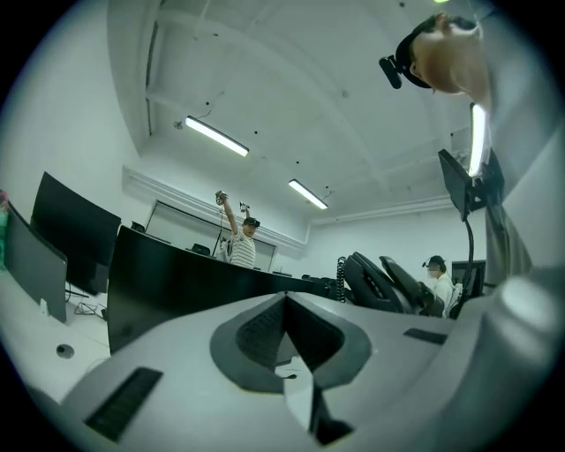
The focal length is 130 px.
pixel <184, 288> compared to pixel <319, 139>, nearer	Pixel <184, 288>
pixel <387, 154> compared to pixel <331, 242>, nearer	Pixel <387, 154>
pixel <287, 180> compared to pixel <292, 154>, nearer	Pixel <292, 154>
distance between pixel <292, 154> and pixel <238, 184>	167 cm
